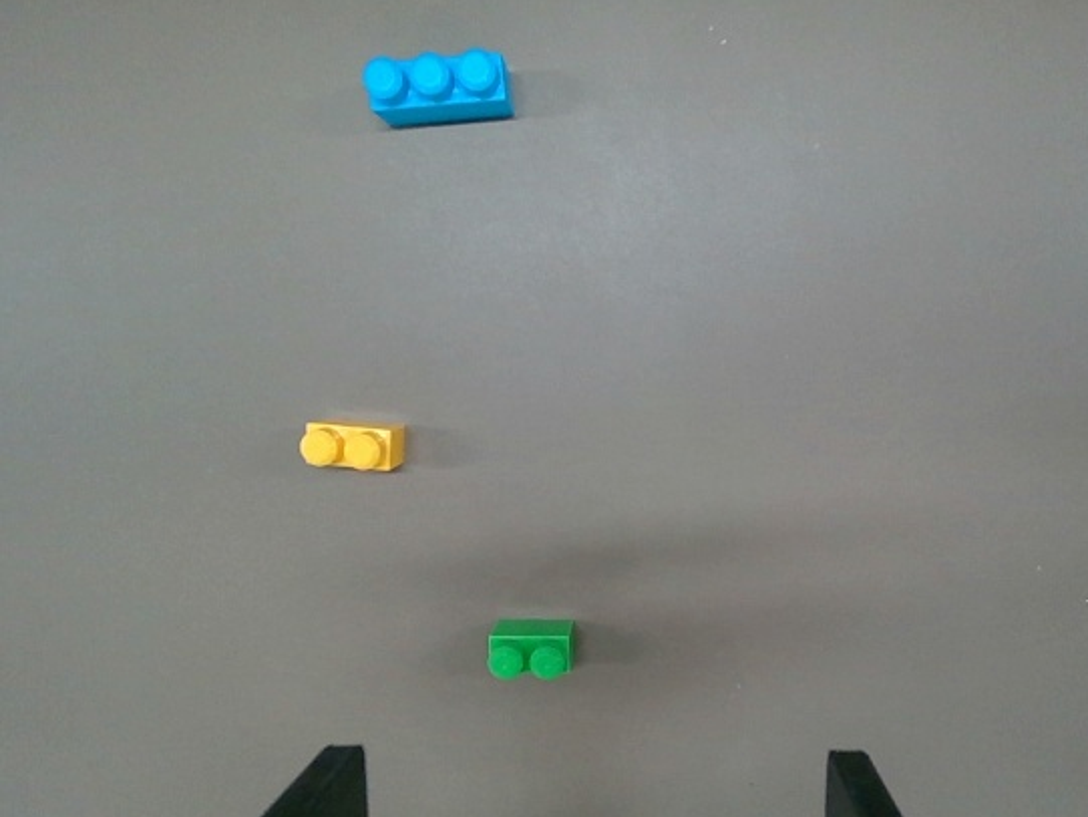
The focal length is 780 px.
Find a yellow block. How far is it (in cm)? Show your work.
Position in the image: (373, 447)
Edge pixels: (300, 443), (402, 449)
Size in the image = √((402 - 300)² + (449 - 443)²) = 102 px
True size ≈ 7.2 cm
Distance from the camera = focal length × true size / size in the image = 780 × 7.2 / 102 = 55.1 cm
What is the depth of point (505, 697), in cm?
65.5
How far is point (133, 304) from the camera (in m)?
0.593
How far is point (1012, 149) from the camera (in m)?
0.591
